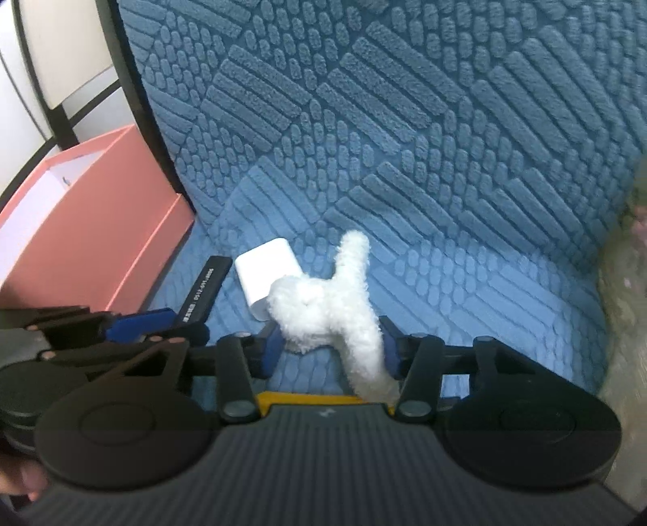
Input: The point at (121, 179) — depth? Report lengths in cm. A rough figure will do. Leave out the unit.
Output: 19
Input: The point at (402, 249) further away than the point at (406, 341)? True or false?
Output: true
Input: Need the camera-distance difference: the point at (242, 134) minus the point at (254, 362). Report lengths in cm. A rough figure will do. Leave out the unit.
Output: 10
